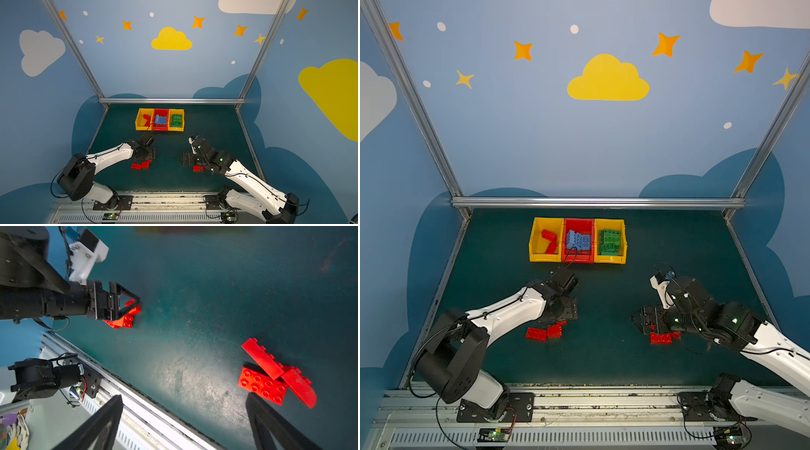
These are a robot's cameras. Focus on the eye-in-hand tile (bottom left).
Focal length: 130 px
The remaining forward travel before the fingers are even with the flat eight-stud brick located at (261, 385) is 8.2 centimetres.
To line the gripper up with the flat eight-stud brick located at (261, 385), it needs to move 13.6 centimetres to the right.
